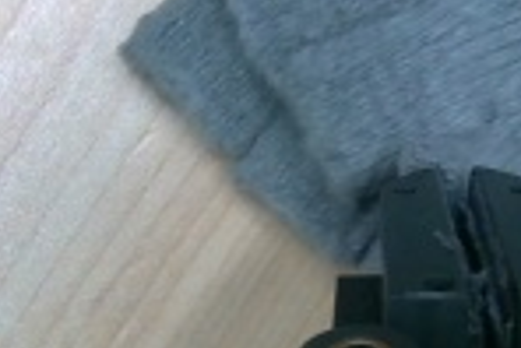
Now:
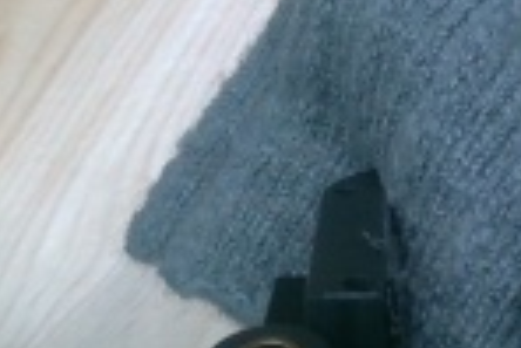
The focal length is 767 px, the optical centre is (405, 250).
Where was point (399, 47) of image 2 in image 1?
moved
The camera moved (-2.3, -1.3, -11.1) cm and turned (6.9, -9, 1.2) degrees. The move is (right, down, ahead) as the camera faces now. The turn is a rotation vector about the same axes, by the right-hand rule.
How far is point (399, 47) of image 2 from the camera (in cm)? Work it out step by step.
In image 1: it moved, so can't triangulate
Depth by eye ≈ 10.5 cm
